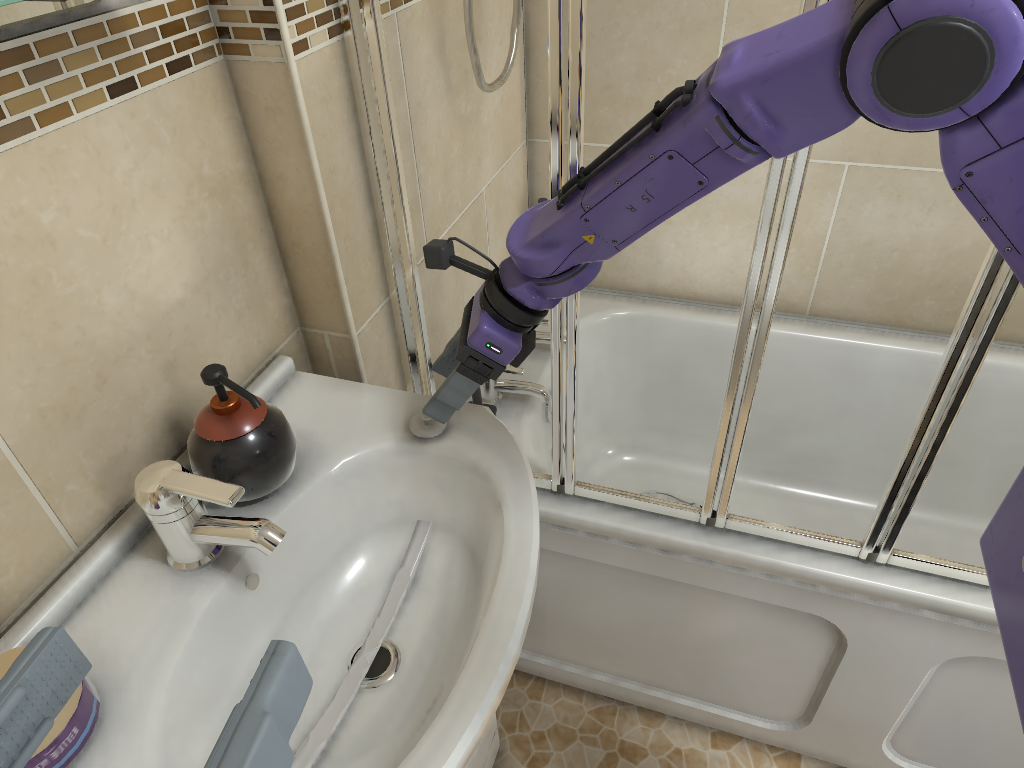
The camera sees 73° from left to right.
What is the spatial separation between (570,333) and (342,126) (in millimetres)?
385

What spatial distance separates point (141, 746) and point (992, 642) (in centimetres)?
109.7

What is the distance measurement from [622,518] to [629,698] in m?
0.549

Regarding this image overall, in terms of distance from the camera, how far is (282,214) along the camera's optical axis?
0.827 meters

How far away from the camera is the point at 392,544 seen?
79.7 cm

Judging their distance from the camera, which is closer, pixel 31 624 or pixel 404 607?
pixel 31 624

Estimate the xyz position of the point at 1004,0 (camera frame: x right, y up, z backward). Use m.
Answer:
(0.245, 0.191, -0.342)

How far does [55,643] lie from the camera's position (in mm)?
284

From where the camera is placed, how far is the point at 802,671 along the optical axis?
3.957 feet

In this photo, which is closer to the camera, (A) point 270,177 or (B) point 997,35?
(B) point 997,35

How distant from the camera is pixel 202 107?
0.709 meters

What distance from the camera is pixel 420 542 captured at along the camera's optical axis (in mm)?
795

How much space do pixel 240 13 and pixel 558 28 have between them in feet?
1.047

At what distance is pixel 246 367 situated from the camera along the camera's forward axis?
2.774 feet

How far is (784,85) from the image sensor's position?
1.401 feet

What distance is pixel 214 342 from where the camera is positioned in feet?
2.573

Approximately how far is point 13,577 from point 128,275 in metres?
0.285

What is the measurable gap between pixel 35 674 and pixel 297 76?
0.616 metres

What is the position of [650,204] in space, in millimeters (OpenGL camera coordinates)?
(109, 141, -541)

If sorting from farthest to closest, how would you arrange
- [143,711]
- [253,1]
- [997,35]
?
1. [253,1]
2. [143,711]
3. [997,35]

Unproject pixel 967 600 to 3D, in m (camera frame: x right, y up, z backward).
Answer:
(0.638, -0.303, -0.965)

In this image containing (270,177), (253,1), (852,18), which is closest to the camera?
(852,18)

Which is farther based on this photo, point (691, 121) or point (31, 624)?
point (31, 624)
